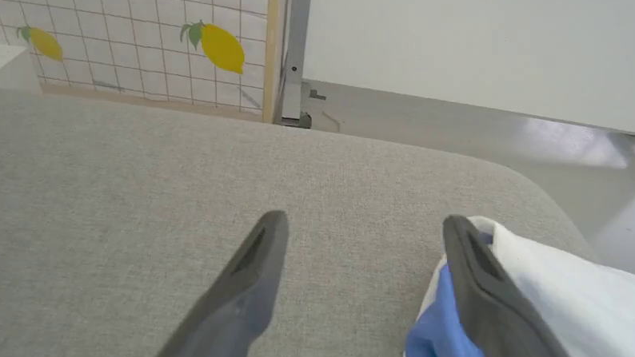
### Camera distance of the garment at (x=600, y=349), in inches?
6.2 inches

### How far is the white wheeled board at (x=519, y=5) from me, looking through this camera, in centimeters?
85.7 centimeters

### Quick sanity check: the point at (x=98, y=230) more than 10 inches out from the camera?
no

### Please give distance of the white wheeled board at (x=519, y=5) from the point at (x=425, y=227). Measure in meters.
0.832 meters

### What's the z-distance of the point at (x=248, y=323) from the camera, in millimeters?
77 millimeters

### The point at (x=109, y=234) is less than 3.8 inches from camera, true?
no

